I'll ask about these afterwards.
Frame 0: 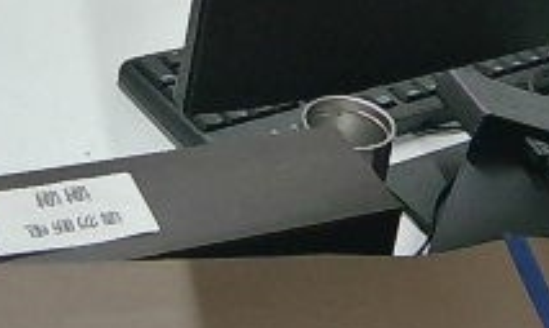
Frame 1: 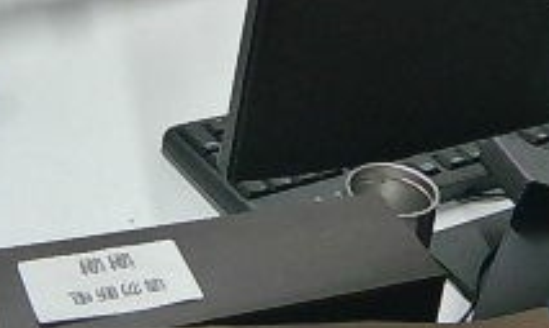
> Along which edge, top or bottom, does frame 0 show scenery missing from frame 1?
bottom
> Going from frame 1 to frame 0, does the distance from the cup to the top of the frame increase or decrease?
decrease
